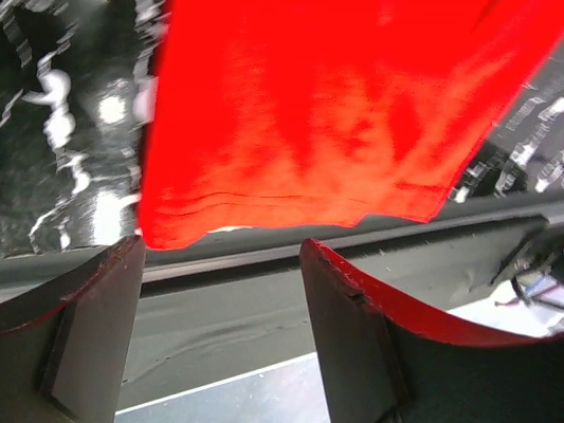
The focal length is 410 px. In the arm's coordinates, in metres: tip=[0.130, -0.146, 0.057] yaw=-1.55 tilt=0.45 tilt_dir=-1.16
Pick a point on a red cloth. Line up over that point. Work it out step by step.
Red cloth: at (337, 74)
Going straight down, the gripper lands at: (183, 181)
Offset right in the image ≈ 0.070 m
Offset up in the image ≈ 0.039 m
Image right, in the arm's axes = (cos(yaw), sin(yaw)) = (cos(-1.55), sin(-1.55)) = (0.021, -1.000)
Image up, in the arm's axes = (-sin(yaw), cos(yaw)) = (1.000, 0.021)
Move = offset right * image right + offset up * image up = 0.070 * (0.021, -1.000) + 0.039 * (1.000, 0.021) = (0.040, -0.069) m
Target = tip + move = (0.130, -0.146) + (0.040, -0.069) = (0.170, -0.215) m
Distance to move = sqrt(0.040^2 + (-0.069)^2) = 0.080 m
Lined up already (within 0.02 m)? 0.080 >= 0.02, so no
